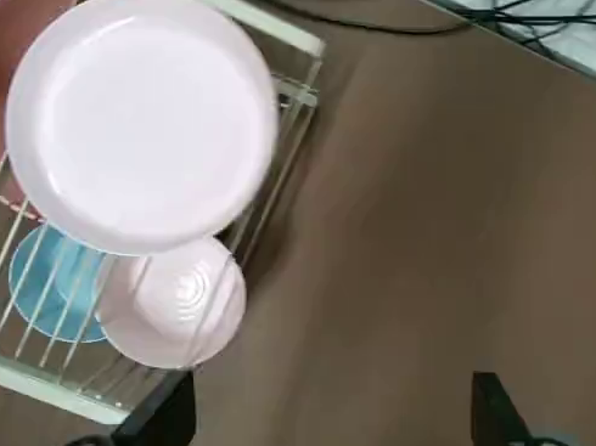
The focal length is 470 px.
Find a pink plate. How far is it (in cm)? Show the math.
Pixel: (175, 298)
Opposite edges: (98, 321), (245, 294)
Span in the image = sqrt((245 - 98)^2 + (321 - 294)^2) = 149 px
Actual span ≈ 12.1 cm
Depth = focal length * actual span / span in the image = 470 * 12.1 / 149 = 38.2 cm
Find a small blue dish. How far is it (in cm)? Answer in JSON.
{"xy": [51, 281], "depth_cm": 41.9}
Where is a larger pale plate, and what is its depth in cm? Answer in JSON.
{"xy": [140, 124], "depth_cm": 33.7}
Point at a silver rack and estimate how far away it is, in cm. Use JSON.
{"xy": [288, 111], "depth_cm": 51.5}
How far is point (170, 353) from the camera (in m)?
0.389
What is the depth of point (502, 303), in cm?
54.7
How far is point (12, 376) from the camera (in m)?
0.325
